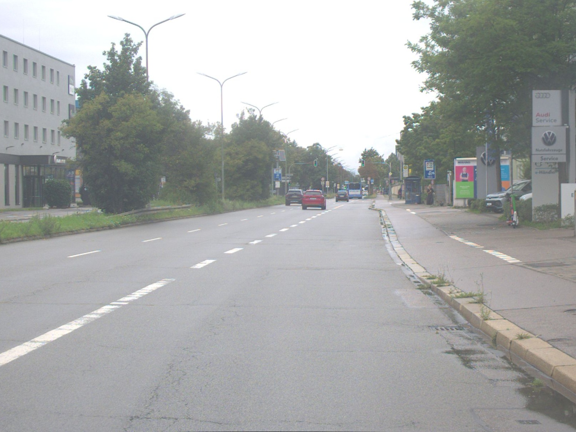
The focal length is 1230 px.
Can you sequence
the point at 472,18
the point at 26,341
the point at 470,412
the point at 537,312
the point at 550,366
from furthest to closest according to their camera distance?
the point at 472,18
the point at 537,312
the point at 26,341
the point at 550,366
the point at 470,412

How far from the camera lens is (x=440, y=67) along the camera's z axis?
43.6m

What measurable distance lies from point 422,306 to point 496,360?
5.89m

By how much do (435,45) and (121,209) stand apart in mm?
15743

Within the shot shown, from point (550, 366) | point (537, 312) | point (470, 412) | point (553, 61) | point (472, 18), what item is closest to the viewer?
point (470, 412)

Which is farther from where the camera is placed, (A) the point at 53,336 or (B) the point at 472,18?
(B) the point at 472,18

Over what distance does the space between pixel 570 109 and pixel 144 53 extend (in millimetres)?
21730

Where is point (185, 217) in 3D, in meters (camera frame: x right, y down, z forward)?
(-5.38, 0.11, 64.82)

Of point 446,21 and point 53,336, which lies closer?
point 53,336

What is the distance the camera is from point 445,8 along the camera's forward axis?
43.8m

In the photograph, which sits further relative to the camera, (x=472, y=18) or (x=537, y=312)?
(x=472, y=18)

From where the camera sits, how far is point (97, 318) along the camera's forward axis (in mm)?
16397

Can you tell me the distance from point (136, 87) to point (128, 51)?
1675 millimetres

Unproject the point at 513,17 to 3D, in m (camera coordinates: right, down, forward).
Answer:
(7.78, -6.79, 42.65)

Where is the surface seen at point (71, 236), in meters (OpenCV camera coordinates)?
(-7.08, 0.66, 40.32)

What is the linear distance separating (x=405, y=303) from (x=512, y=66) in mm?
25055

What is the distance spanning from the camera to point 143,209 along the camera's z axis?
56681mm

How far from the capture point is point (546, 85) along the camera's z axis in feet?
144

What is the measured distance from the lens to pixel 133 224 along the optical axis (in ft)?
165

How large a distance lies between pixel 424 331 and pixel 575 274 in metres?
7.99

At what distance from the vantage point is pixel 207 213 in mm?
72265

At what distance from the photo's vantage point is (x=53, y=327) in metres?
15.2

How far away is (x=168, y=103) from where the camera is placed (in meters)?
55.9
